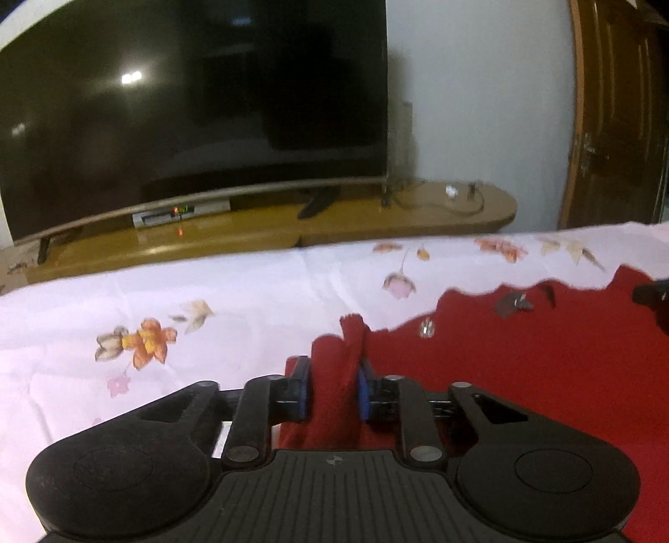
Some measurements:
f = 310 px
the pale pink floral bedsheet located at <209, 301> or the small red knit garment located at <544, 376> nearer to camera -> The small red knit garment, I think.
the surface at <537, 369> or the surface at <253, 450> nearer to camera -> The surface at <253, 450>, I think.
the surface at <413, 173> or the surface at <157, 123> nearer to camera -> The surface at <157, 123>, I think.
the surface at <569, 291> or the surface at <491, 157> nearer to camera -> The surface at <569, 291>, I think.
Give me the range from the camera to the surface at <558, 142>. Answer in cm. -> Close to 100.2 cm.
Quick check: how far is the pale pink floral bedsheet located at <209, 301> from the small red knit garment located at <544, 376>? Answer in cm. -> approx 25.9 cm
Tell me how far it is between the surface at <157, 123> and the surface at <537, 369>. Answer in cm. -> Somewhere around 81.3 cm.
